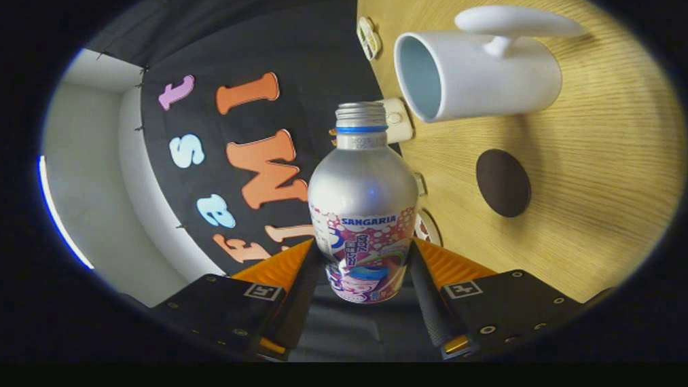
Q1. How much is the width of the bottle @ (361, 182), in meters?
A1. 0.055 m.

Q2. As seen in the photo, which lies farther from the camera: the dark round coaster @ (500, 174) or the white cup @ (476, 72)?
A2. The dark round coaster.

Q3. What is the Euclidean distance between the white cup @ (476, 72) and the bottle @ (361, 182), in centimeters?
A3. 9.0 cm.

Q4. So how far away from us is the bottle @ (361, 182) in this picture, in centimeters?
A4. 10.4 cm.

